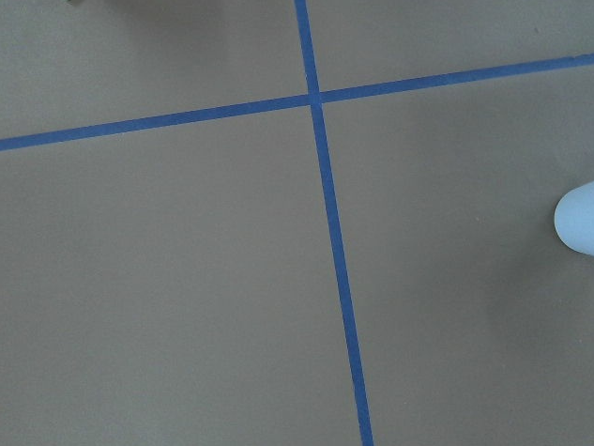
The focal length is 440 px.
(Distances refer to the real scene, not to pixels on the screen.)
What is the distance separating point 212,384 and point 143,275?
112mm

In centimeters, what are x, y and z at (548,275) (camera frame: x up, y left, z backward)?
(-4.6, -22.0, -38.1)

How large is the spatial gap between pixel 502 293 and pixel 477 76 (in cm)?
19.2

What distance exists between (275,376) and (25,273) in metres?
0.23

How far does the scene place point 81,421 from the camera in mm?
375

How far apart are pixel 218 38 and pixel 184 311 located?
0.24 m

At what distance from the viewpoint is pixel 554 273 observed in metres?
0.38

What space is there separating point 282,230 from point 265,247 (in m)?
0.02

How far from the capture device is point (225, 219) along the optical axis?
381 mm

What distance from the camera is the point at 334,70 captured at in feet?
1.26

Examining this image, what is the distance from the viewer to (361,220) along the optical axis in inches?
15.02

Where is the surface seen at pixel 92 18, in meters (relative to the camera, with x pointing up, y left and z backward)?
(0.180, 0.180, -0.384)

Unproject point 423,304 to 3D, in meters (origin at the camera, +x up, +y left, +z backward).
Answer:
(-0.071, -0.110, -0.380)

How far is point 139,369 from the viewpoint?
14.83 inches

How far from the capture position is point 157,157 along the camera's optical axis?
1.252 feet

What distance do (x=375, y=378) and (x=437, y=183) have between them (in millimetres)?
179

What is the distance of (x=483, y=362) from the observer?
37.9 centimetres

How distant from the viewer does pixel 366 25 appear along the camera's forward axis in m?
0.39
